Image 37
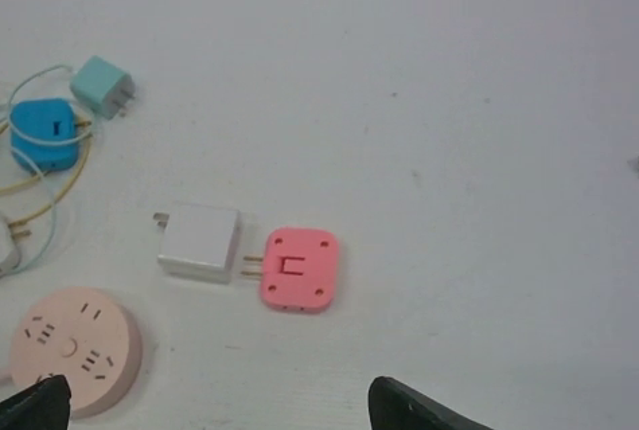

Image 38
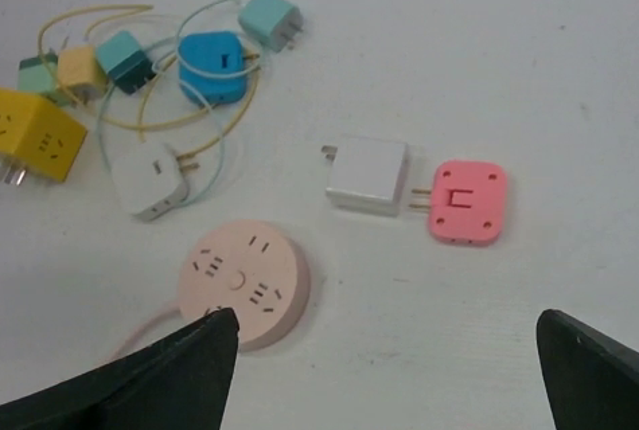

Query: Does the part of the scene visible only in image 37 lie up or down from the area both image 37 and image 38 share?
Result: up
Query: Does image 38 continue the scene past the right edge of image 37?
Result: no
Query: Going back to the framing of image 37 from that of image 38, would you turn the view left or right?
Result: right
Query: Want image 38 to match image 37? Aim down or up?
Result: up
